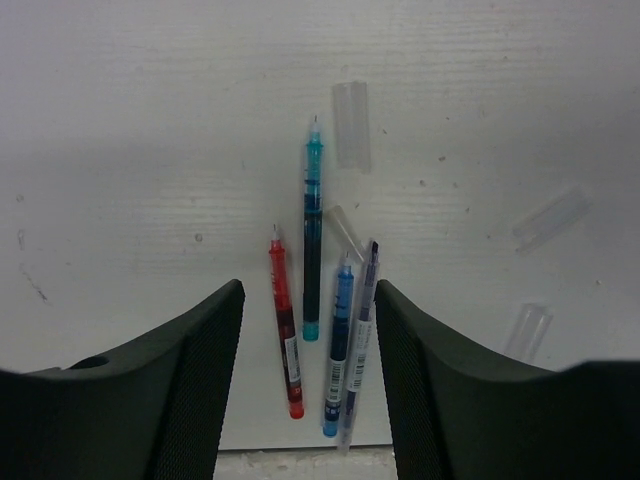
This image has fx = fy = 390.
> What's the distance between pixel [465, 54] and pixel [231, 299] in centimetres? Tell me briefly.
About 15.9 centimetres apart.
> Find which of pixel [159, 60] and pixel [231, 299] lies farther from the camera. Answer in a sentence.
That's pixel [159, 60].
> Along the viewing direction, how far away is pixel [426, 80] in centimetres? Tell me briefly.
Estimated at 19.0 centimetres.
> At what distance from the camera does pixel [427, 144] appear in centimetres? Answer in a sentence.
It's roughly 20.0 centimetres from the lens.
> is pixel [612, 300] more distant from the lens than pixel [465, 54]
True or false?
true
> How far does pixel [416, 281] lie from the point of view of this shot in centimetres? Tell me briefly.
22.3 centimetres, roughly.
